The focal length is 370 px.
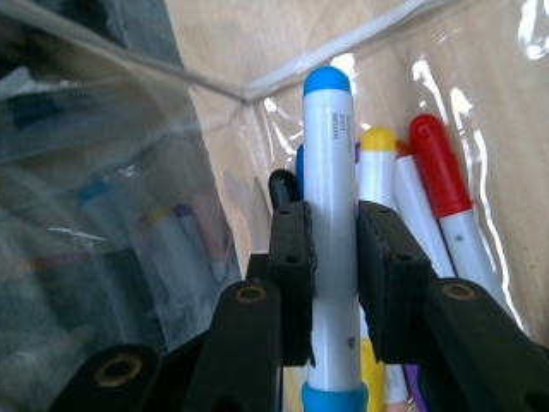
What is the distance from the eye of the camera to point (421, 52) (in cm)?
17.4

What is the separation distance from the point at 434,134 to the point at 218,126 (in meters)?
0.12

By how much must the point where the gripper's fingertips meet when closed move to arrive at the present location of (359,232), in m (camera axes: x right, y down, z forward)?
(0.005, 0.000, -0.017)

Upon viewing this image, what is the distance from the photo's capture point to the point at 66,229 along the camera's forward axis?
0.26 m

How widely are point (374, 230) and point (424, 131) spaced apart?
4.04 inches

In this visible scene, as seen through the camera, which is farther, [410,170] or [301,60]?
[301,60]

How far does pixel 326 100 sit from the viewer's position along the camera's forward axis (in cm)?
10.0

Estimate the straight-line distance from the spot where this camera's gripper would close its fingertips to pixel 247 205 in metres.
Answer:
0.11

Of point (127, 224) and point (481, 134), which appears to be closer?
point (481, 134)

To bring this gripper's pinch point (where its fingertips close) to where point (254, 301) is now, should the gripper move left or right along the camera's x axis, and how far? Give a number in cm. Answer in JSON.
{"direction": "left", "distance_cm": 2.0}

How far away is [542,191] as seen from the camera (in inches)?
6.09

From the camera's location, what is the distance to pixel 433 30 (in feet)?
0.56

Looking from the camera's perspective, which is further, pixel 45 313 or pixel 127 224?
pixel 127 224

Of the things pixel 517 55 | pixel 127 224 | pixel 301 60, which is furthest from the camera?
pixel 127 224

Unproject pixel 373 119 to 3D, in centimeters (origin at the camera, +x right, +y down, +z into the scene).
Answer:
(5.0, -4.4, 18.6)

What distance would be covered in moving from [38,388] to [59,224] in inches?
3.93

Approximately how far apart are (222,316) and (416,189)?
0.423 feet

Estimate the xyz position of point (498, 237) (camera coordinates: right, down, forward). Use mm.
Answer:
(102, 14, 163)

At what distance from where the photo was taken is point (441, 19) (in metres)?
0.17

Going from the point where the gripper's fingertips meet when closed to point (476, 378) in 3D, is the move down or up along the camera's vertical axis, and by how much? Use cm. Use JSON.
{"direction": "down", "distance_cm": 1.6}

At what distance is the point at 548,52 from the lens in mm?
152

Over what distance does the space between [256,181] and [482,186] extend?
11.8cm

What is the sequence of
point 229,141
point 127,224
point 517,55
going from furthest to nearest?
point 127,224, point 229,141, point 517,55

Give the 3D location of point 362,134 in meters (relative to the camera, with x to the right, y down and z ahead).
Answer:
(0.045, -0.036, 0.188)

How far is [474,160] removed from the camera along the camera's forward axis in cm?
16.6

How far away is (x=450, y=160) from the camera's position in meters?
0.16
